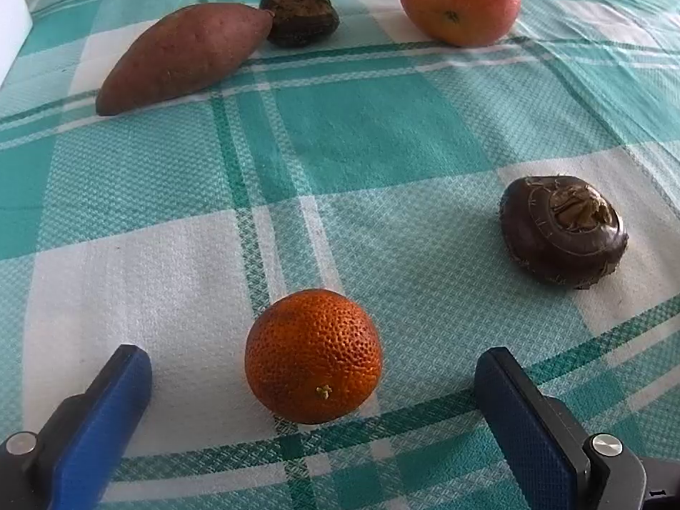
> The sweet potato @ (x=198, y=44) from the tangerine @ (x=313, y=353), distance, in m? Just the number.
0.14
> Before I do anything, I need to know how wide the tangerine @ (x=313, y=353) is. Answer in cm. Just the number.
3
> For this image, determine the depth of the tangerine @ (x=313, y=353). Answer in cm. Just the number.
9
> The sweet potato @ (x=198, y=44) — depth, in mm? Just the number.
171
